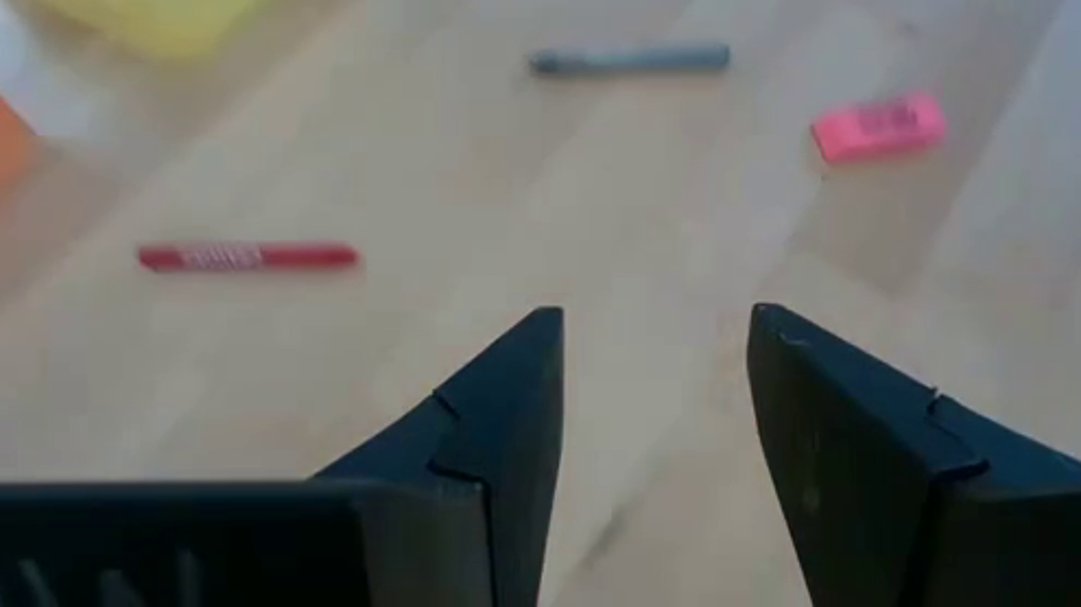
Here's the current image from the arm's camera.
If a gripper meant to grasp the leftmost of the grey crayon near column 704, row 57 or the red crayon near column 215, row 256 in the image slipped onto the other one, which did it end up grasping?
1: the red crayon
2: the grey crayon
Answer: 2: the grey crayon
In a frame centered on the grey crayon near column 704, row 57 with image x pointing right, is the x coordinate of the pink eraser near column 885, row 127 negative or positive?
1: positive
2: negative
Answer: 1: positive
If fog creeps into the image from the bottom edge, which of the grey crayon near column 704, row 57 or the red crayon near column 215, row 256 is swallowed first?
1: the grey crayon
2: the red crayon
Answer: 2: the red crayon
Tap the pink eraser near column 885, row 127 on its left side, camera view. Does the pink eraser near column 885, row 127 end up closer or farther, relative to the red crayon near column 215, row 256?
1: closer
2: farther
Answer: 2: farther
